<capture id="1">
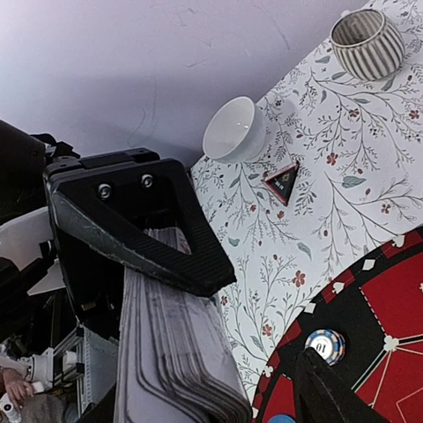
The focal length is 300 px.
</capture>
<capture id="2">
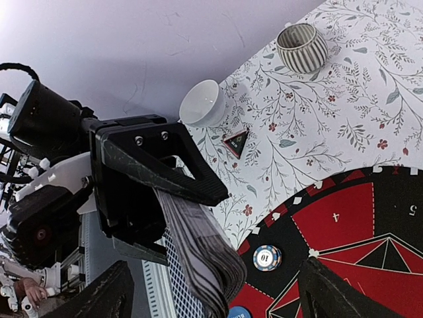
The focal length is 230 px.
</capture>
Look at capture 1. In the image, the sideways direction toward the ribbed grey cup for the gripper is right.
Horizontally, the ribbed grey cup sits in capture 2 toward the right.
